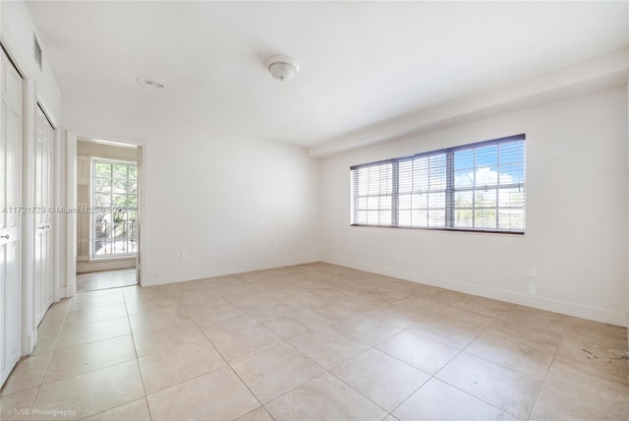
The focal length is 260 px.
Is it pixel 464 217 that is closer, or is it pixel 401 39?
pixel 401 39

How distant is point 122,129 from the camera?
12.6 feet

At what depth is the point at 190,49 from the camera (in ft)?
7.74

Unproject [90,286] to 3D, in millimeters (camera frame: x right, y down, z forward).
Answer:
(-3408, 1161, 3961)

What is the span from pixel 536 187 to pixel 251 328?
3.62 m

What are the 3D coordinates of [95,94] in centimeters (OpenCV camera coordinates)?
(-278, -147, 330)

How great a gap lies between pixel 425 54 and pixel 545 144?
193 cm

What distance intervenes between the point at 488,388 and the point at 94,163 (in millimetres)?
6891

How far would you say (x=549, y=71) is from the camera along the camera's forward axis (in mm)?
2658

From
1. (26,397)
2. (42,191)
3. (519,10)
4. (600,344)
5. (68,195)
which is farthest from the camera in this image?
(68,195)

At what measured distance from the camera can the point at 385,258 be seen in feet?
15.6

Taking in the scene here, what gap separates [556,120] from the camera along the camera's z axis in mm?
2988

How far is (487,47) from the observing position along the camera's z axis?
2.31m

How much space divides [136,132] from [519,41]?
477cm

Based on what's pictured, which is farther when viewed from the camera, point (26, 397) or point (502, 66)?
point (502, 66)

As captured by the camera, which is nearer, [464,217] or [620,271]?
[620,271]

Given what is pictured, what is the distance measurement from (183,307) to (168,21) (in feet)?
9.46

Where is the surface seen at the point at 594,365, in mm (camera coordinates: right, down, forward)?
(2099, 1162, 1951)

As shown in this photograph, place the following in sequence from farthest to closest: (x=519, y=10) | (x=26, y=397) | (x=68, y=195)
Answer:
(x=68, y=195)
(x=519, y=10)
(x=26, y=397)

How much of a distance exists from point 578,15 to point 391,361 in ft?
9.70

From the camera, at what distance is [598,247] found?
2750 mm

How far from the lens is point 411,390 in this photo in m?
1.67

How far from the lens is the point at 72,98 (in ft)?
11.3
